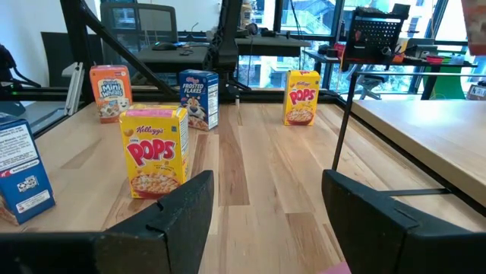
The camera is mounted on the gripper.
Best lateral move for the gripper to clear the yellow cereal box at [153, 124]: right.
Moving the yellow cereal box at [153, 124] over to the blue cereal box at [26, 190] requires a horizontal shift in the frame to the left.
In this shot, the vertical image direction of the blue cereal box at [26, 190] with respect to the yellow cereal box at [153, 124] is down.
